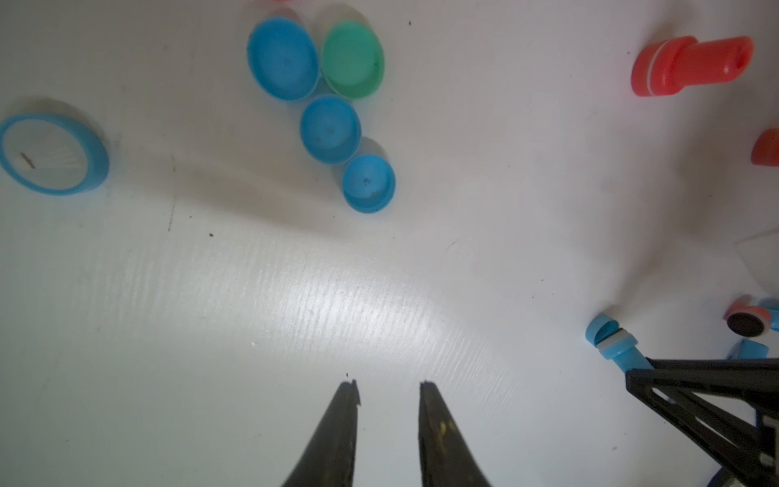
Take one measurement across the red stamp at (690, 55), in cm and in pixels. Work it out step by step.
True size ~ 2.5 cm
Endpoints: (686, 36), (697, 85)
Size in the image = sqrt((697 - 686)**2 + (85 - 36)**2) = 50 px
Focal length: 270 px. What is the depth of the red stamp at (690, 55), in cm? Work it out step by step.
Depth = focal length * true size / size in the image = 270 * 2.5 / 50 = 13.5 cm
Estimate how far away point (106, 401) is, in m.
0.133
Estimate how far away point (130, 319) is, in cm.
12.4
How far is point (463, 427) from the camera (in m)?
0.220
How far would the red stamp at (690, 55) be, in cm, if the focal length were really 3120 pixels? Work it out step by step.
Depth = focal length * true size / size in the image = 3120 * 2.5 / 50 = 156.0 cm
